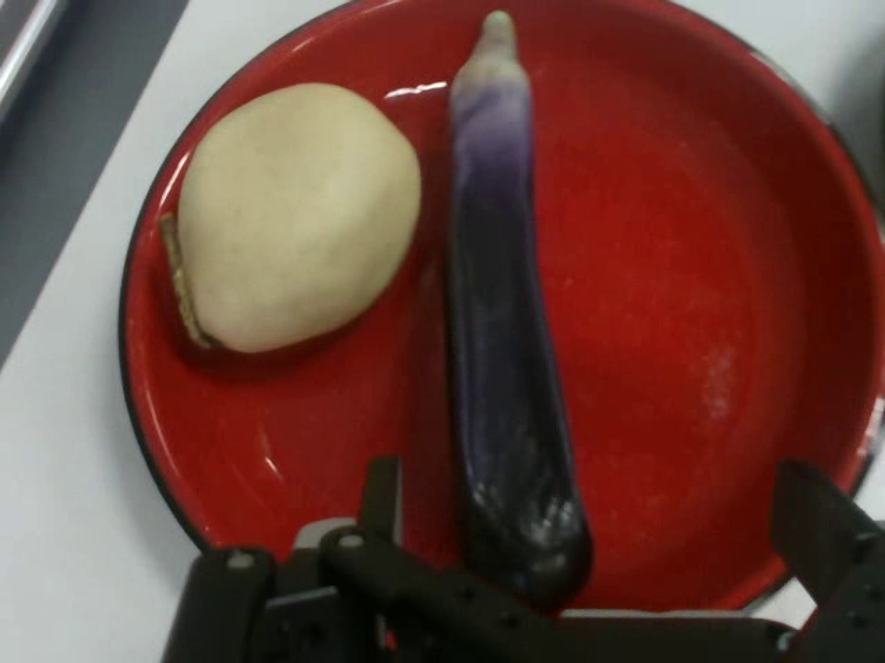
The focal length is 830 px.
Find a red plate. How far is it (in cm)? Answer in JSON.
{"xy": [690, 275], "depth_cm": 29.3}
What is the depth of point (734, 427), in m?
0.273
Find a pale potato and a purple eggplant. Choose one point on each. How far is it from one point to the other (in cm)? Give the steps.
Pale potato: pixel (299, 213), depth ≈ 24.7 cm
Purple eggplant: pixel (506, 358), depth ≈ 24.4 cm
Offset in the image plane ≈ 7.4 cm
Depth offset = 24.7 - 24.4 = 0.3 cm
Total distance = √(offset in the image plane² + depth offset²) = √(7.4² + 0.3²) = 7.4 cm
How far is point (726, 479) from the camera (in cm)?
26.5
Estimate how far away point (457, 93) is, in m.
0.293
